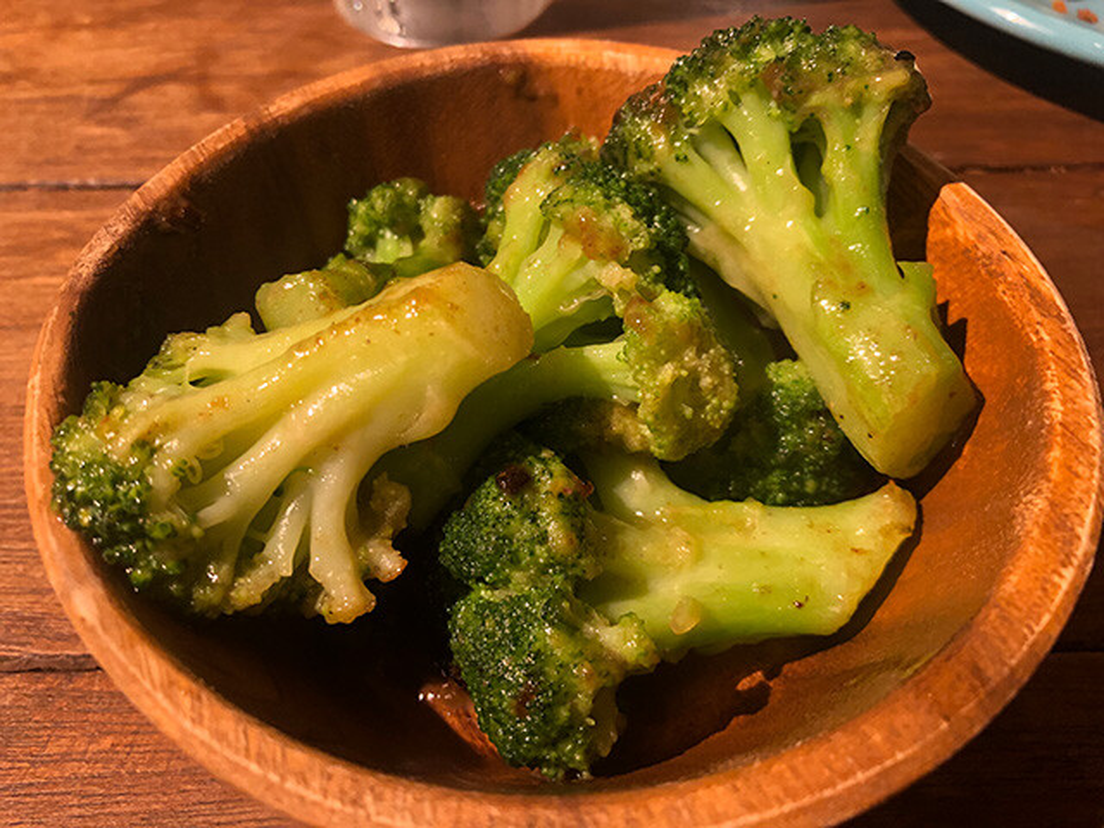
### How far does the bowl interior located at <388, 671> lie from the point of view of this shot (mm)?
188 millimetres

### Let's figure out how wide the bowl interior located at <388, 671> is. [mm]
139 millimetres

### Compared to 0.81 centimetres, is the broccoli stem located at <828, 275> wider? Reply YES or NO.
YES

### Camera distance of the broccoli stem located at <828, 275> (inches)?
7.2 inches

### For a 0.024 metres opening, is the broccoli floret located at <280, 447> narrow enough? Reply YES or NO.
NO

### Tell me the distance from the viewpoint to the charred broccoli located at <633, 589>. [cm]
17.8 centimetres

